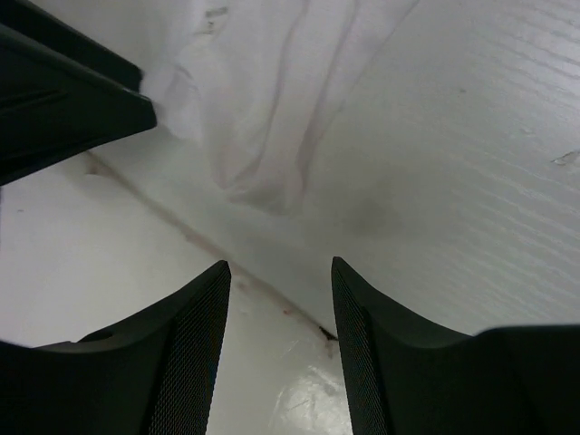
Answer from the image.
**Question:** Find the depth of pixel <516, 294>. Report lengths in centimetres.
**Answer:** Looks like 13.6 cm.

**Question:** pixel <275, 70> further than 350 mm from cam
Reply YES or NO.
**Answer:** NO

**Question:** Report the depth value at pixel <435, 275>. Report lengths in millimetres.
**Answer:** It's roughly 148 mm from the lens.

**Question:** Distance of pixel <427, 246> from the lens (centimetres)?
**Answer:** It's roughly 14.7 cm from the lens.

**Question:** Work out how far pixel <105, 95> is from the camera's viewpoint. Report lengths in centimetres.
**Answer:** That's 14.4 cm.

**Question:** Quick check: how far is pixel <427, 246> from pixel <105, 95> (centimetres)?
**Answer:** Straight line: 14.6 cm.

